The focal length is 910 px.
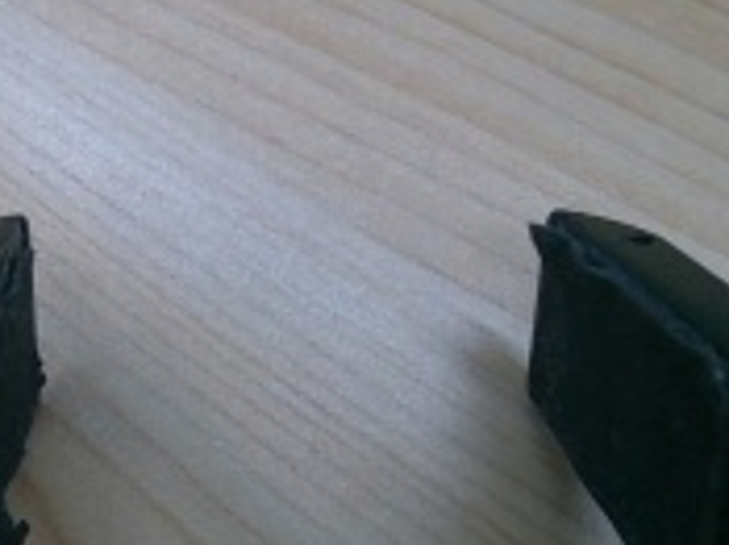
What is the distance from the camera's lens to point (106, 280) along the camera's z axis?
112 millimetres

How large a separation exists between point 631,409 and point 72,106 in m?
0.084

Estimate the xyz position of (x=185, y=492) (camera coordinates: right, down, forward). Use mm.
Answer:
(-20, 25, 102)

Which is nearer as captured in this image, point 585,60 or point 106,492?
point 106,492

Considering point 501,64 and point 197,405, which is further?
point 501,64

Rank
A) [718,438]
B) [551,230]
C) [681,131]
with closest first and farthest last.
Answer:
[718,438] → [551,230] → [681,131]

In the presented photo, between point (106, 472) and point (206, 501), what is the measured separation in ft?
0.039

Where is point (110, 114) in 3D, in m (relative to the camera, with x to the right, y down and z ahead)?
(-0.036, -0.022, 0.123)

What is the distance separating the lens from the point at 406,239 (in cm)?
12.2

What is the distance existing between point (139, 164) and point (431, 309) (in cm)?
4.3

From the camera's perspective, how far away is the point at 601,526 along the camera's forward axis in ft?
0.357

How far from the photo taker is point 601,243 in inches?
3.44

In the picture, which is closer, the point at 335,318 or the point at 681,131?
the point at 335,318

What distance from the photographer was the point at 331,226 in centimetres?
12.1

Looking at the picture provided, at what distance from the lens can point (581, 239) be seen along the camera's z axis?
0.089 meters

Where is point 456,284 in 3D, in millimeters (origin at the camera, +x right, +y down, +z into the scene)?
(11, 1, 120)

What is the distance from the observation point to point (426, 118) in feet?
0.431

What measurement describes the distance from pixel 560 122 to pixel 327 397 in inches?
2.14

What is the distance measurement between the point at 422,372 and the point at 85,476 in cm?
4.2

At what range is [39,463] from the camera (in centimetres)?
10.1

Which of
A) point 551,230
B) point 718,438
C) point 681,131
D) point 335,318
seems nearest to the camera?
point 718,438

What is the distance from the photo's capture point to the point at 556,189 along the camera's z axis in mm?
129
